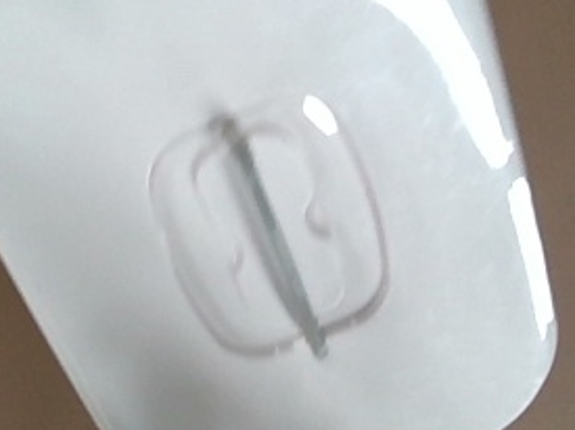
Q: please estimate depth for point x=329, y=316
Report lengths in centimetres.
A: about 39.7 centimetres
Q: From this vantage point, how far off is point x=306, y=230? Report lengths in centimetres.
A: about 37.8 centimetres
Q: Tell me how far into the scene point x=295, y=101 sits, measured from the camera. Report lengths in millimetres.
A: about 353 millimetres
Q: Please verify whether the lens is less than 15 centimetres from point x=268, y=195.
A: no
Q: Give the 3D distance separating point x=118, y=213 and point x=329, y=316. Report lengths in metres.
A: about 0.114 metres
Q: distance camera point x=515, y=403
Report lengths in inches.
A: about 17.0 inches
